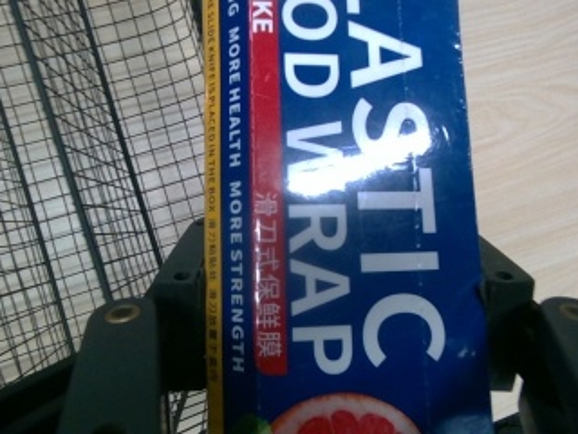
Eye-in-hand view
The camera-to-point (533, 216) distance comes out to 34 cm.
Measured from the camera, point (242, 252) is 7 cm away.
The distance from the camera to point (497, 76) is 34 cm.
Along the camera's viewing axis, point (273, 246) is 7 cm out.
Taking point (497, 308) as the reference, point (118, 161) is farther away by 22 cm.
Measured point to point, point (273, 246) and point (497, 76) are 35 cm apart.
